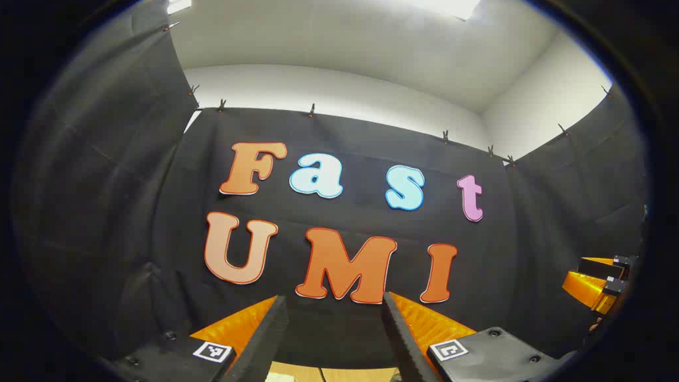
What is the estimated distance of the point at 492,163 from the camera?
0.99 metres

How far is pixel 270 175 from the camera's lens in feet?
3.01

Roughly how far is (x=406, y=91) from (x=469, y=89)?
3.167 feet

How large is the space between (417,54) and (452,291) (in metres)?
2.71

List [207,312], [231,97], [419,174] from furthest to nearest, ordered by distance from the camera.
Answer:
1. [231,97]
2. [419,174]
3. [207,312]

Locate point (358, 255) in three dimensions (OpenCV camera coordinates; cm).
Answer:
(7.5, 27.7, 76.8)

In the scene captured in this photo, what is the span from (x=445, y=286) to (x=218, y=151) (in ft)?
4.24

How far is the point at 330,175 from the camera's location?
948 mm

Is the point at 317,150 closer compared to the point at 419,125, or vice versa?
the point at 317,150

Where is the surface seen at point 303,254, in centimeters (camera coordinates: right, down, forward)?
(-13.3, 27.2, 75.5)

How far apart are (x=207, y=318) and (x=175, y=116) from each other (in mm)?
1178

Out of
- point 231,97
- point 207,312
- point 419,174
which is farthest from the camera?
point 231,97

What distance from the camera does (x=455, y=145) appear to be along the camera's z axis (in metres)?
1.16

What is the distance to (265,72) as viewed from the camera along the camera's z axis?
2.22 m

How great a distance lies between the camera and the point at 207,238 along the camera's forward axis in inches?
28.79

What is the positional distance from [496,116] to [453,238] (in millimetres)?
2712

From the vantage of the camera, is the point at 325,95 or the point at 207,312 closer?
the point at 207,312

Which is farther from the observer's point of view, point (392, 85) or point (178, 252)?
point (392, 85)

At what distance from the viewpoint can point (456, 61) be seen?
1.83 m

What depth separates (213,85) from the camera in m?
2.07

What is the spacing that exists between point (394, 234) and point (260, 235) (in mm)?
536

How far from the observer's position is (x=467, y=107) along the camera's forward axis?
2.60 m

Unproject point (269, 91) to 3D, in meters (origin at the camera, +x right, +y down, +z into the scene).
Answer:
(-0.811, -1.343, 2.142)
